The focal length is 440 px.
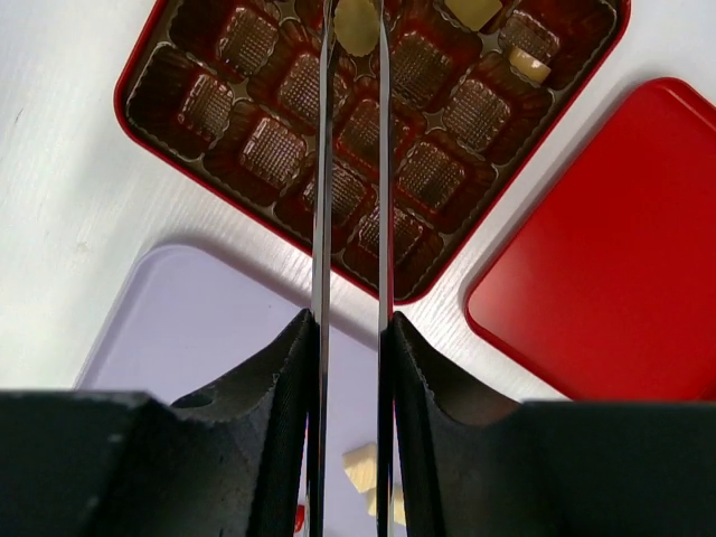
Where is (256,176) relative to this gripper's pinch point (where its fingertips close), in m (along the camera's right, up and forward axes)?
(-0.058, 0.072, 0.110)

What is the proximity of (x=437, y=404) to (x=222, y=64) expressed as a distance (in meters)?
0.234

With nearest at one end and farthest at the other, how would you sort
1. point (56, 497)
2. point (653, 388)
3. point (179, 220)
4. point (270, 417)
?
point (56, 497) < point (270, 417) < point (179, 220) < point (653, 388)

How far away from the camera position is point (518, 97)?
0.236 m

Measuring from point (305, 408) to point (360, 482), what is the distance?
0.757ft

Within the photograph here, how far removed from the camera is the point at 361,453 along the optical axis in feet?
1.035

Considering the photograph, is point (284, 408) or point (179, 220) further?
point (179, 220)

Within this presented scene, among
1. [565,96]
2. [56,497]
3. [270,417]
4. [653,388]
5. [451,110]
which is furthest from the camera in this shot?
[653,388]

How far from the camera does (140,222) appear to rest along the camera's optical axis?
278mm

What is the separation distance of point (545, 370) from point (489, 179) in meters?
0.150

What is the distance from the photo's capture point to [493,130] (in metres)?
0.254

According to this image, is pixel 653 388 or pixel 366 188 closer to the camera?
pixel 366 188

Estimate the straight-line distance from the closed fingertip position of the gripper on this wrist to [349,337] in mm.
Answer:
149

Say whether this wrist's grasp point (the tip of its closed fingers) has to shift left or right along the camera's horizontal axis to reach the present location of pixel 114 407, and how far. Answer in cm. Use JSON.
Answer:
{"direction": "left", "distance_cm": 1.6}

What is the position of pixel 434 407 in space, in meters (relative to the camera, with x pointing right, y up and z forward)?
(0.013, -0.024, 0.074)

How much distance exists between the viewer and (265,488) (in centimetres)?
6.6

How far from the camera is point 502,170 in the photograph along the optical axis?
216 mm

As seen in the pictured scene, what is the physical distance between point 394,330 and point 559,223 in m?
0.190

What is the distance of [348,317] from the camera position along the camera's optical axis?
292mm

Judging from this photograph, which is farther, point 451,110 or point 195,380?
point 195,380

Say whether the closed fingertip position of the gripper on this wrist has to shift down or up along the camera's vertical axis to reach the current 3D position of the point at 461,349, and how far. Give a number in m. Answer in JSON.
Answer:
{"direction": "down", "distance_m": 0.037}

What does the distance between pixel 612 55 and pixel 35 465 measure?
305mm

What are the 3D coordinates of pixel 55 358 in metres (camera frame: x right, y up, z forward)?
(-0.215, -0.064, 0.306)

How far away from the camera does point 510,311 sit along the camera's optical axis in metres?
0.287

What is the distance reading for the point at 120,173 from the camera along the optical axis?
27.0 cm

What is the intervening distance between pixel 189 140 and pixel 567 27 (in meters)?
0.213

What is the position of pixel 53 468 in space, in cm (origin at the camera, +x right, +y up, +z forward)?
(-2.2, -1.4, 3.1)
